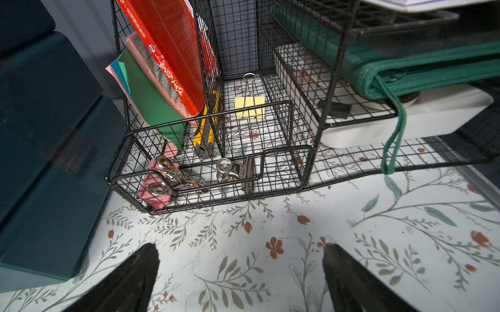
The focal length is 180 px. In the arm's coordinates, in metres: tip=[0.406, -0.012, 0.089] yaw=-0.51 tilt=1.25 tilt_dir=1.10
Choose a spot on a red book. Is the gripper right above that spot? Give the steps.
Red book: pixel (162, 20)
Spot straight below the gripper: (255, 286)
Gap right in the picture ≈ -0.098 m
Gap up in the picture ≈ 0.232 m
Picture right, in the arm's axes = (cos(yaw), sin(yaw)) = (cos(-0.51), sin(-0.51)) = (0.873, -0.488)
Picture up, in the arm's axes = (-sin(yaw), cos(yaw)) = (0.488, 0.873)
Move = gap right × picture right + gap up × picture up = -0.098 × (0.873, -0.488) + 0.232 × (0.488, 0.873) = (0.028, 0.250) m
Target = tip + move = (0.406, -0.012) + (0.028, 0.250) = (0.434, 0.238) m
Distance to move = √(0.028² + 0.250²) = 0.252 m
Lined up (within 0.02 m)? 0.252 ≥ 0.02, so no
